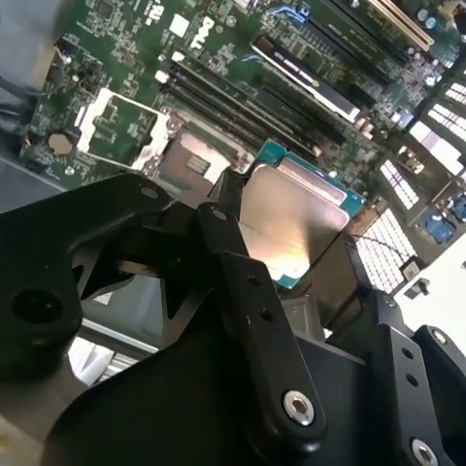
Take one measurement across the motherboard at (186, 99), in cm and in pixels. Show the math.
True span ≈ 33.9 cm
Edges: (39, 99), (422, 99)
Apparent span = 422 - 39 = 383 px
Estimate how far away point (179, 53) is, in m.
0.300
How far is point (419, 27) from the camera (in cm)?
30.6
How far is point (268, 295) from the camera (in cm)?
8.4
